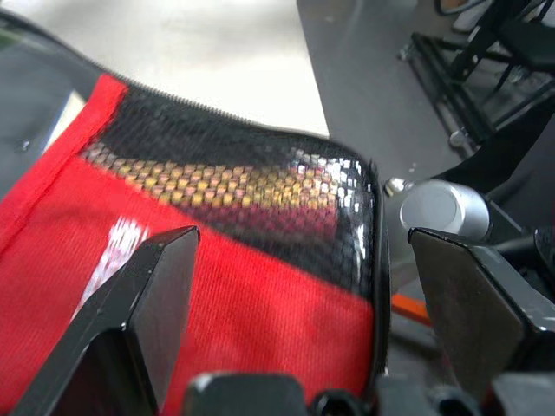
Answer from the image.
### Estimate the distance from the camera to the spot at (303, 315). In m, please. Number only.
0.114

### farther from camera: the spot at (260, 337) than the spot at (506, 287)? Yes or no?
yes

### The spot at (38, 29): less than 0.24 m from camera? Yes or no?
yes

